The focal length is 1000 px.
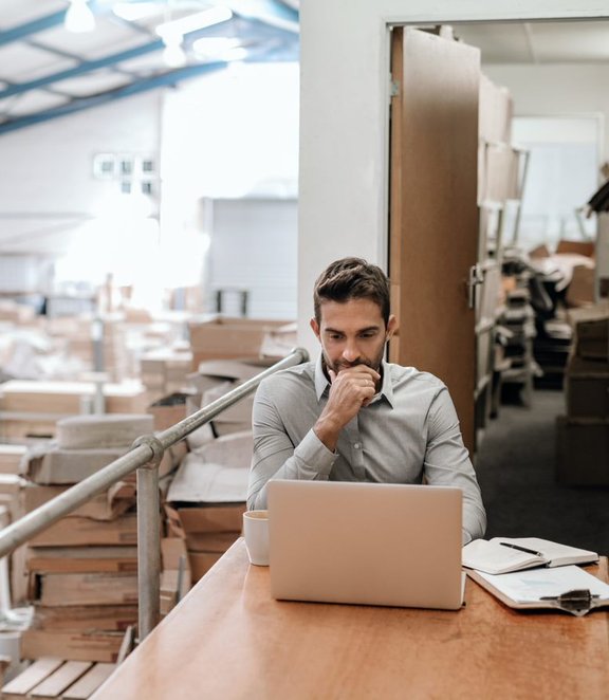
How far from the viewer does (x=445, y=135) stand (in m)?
3.80

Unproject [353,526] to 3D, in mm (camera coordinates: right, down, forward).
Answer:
(72, 257, 1458)

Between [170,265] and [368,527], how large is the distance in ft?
45.6

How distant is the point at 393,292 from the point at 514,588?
6.52ft

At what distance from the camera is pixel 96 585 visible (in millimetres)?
3537

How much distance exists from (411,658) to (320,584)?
22cm

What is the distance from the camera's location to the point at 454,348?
395 centimetres

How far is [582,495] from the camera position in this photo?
509 centimetres

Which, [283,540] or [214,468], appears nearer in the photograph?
[283,540]

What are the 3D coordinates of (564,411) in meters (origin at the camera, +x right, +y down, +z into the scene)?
(1.97, 0.47, 7.58)

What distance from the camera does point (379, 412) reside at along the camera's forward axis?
208cm

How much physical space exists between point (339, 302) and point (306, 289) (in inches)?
54.8

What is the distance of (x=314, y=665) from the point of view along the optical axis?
1.30m

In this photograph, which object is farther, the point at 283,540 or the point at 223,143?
the point at 223,143

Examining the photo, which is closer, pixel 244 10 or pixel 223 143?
pixel 244 10

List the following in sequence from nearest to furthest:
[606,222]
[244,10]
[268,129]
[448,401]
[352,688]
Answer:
1. [352,688]
2. [448,401]
3. [606,222]
4. [244,10]
5. [268,129]

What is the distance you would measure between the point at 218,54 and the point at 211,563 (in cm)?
1090

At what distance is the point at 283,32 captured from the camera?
520 inches

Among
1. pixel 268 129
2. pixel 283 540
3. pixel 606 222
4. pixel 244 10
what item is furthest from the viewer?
pixel 268 129

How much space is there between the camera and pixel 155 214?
15273 millimetres

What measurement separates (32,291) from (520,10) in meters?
13.5

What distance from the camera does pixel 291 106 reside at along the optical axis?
14500 mm

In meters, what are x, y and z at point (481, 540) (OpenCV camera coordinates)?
(0.32, 0.34, 1.80)
